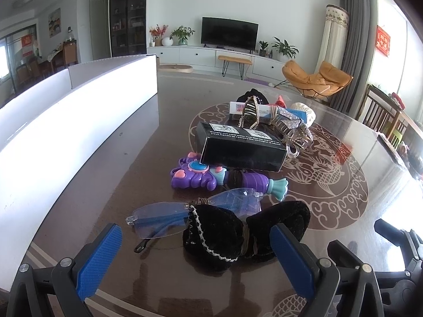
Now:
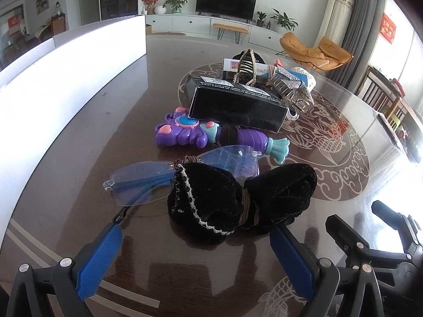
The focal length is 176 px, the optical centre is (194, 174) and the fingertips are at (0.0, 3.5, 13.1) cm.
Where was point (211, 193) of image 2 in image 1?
[215, 227]
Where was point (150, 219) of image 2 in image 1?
[167, 251]
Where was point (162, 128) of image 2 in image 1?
[177, 172]
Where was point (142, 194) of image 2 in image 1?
[161, 229]
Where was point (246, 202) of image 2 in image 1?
[246, 235]
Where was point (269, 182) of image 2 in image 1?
[266, 217]
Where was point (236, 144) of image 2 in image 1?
[241, 187]
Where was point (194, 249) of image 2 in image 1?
[204, 276]
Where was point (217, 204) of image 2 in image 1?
[220, 235]
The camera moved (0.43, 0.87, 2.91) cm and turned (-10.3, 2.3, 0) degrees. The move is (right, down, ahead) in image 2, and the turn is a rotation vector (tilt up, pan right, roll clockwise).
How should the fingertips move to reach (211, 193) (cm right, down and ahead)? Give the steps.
In image 1: (215, 227)
Lens distortion: small
Corrected for the turn = (215, 227) rotated by (10.3, -2.3, 0) degrees = (207, 194)
Shift in x = 207 - 211 = -4 px, too small to triangulate
Depth ≈ 11.4 cm
Right of the camera = (x - centre x) · depth / focal length = (211 - 194) · 11.4 / 176 = 1.1 cm
Down from the camera = (y - centre y) · depth / focal length = (193 - 174) · 11.4 / 176 = 1.2 cm
From the fingertips = (right, down, depth) - fingertips = (1.1, 1.2, 11.4) - (0.0, 3.5, 13.1) = (1.1, -2.3, -1.7) cm
Would the fingertips close on that exact spot? no
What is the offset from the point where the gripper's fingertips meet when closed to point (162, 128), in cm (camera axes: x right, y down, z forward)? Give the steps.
In image 1: (177, 172)
Lens distortion: too large to triangulate
Depth ≈ 17.4 cm
Right of the camera ≈ -3.3 cm
Down from the camera ≈ -4.7 cm
From the fingertips = (right, down, depth) - fingertips = (-3.3, -4.7, 17.4) - (0.0, 3.5, 13.1) = (-3.3, -8.2, 4.3) cm
Would the fingertips close on that exact spot? no
